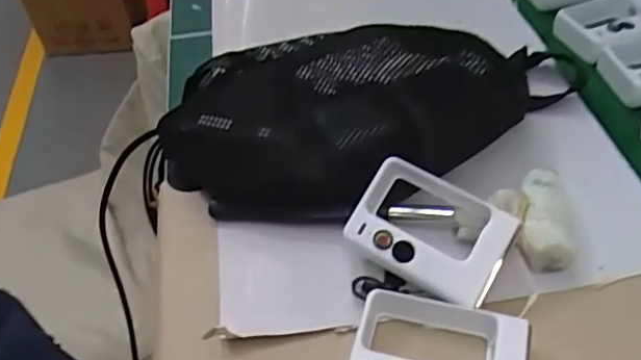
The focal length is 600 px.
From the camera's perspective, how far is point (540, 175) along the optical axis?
0.416 meters

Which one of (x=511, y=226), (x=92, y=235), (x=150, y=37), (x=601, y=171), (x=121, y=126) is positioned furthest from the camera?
(x=92, y=235)

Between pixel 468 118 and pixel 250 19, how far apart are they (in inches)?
22.04

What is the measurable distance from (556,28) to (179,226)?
1.376 feet

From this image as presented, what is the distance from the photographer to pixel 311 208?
42.6 cm

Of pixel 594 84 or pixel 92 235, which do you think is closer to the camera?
pixel 594 84

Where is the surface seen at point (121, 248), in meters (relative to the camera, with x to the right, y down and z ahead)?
(-0.178, 0.061, 0.543)

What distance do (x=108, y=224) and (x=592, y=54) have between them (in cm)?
47.4

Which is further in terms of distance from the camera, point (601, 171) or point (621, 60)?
point (621, 60)

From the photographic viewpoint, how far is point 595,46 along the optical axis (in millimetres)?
567

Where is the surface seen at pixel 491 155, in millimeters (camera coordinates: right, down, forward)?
(132, -19, 457)

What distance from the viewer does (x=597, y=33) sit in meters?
0.578

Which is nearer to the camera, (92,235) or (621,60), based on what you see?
(621,60)

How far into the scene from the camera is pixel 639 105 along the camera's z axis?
1.660ft

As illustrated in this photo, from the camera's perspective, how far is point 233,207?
440 millimetres

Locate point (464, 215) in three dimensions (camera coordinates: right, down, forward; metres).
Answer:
(0.097, 0.024, 0.398)

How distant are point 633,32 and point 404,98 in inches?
11.30

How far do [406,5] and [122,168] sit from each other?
1.668 ft

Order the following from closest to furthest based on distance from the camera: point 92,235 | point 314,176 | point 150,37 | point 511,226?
point 511,226, point 314,176, point 150,37, point 92,235

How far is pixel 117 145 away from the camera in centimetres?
123.9

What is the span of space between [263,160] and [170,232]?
0.387 ft

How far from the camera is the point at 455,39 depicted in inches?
19.04

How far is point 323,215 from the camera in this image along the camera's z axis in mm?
423
